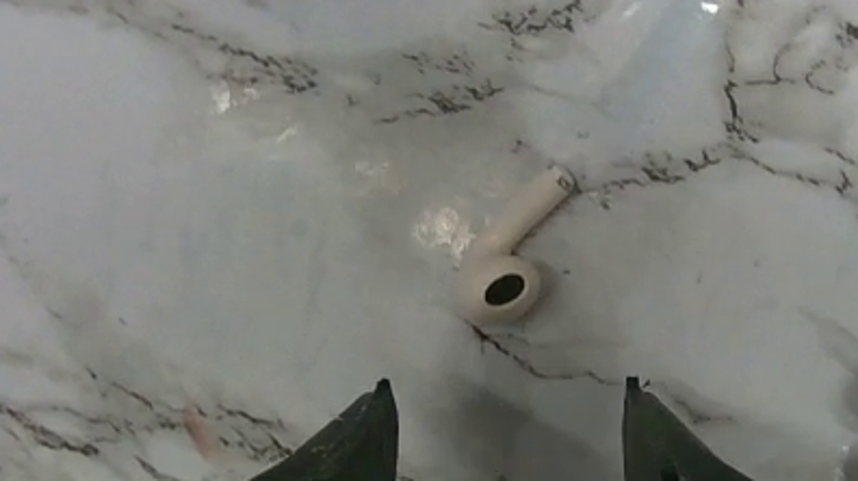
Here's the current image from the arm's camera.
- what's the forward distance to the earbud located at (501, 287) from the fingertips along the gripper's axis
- 18 mm
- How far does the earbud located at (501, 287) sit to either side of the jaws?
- 1 mm left
